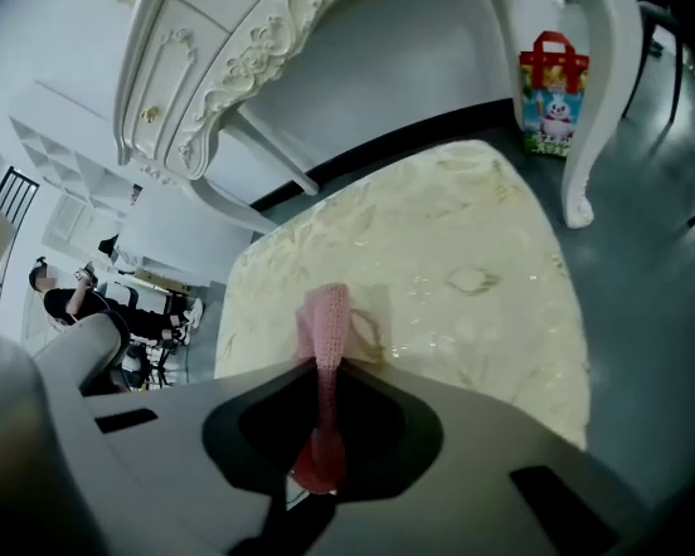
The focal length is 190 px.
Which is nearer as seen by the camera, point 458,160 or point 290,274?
point 458,160

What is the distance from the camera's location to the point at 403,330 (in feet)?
0.309

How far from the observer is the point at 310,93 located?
0.476 meters

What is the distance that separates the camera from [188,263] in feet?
2.823

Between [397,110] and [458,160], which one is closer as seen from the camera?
[458,160]

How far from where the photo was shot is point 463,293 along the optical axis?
8.3cm

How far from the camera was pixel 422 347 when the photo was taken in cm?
8.7

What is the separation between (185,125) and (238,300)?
34.8 cm

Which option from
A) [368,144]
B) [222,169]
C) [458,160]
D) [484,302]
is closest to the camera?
[484,302]

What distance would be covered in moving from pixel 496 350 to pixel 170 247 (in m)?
1.252

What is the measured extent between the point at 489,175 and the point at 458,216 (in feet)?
0.115

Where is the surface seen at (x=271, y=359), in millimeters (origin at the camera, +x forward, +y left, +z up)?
(139, 60, -66)

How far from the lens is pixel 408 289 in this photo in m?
0.099

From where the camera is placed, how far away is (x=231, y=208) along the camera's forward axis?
52.3cm

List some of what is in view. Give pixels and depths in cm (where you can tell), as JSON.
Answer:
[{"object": "cloth", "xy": [325, 322], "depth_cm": 10.4}, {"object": "seat", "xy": [461, 268], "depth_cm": 8.7}, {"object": "red gift bag", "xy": [550, 84]}]

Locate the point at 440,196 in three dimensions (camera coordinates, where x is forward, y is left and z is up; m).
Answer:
(0.102, -0.056, 0.047)

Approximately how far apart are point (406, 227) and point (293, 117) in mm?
779

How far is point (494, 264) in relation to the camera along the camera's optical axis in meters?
0.079
